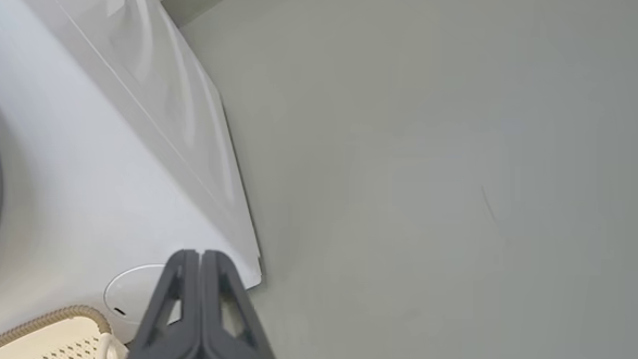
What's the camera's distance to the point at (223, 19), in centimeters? Around 102.2 cm.
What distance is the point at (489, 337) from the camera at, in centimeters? Around 46.3 cm.
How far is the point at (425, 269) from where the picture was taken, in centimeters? Around 52.3 cm.
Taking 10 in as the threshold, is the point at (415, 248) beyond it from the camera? Yep.
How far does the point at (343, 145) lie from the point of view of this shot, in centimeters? Around 67.0 cm.
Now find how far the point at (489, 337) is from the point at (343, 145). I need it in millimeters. Around 284 mm.
